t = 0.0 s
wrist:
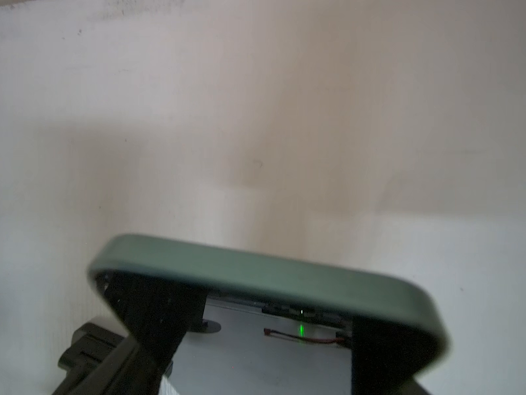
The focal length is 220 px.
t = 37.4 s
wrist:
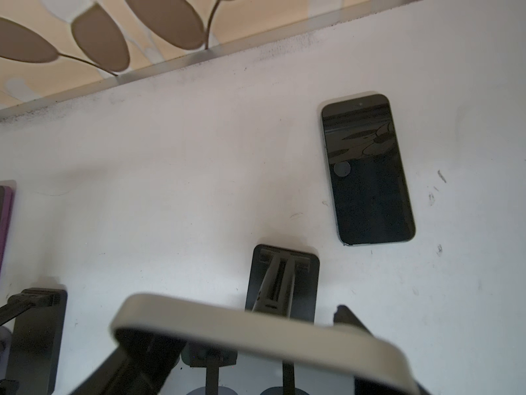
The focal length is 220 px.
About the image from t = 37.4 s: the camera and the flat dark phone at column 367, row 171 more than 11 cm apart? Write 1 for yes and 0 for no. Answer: 1
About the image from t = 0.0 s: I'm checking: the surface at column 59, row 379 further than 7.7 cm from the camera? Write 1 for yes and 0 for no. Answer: 1
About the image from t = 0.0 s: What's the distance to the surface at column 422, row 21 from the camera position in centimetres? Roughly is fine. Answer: 13 cm
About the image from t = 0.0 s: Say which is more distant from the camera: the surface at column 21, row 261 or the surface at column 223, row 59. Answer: the surface at column 21, row 261
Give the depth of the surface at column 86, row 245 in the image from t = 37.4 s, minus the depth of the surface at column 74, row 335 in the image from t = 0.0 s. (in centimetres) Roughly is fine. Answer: 12 cm
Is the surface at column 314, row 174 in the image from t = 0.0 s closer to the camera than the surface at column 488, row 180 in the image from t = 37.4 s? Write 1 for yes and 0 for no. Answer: 1
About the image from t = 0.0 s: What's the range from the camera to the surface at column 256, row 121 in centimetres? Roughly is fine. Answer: 14 cm
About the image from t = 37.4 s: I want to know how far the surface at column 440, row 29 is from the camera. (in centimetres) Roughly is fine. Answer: 26 cm
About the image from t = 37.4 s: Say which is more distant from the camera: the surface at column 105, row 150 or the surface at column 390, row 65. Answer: the surface at column 105, row 150
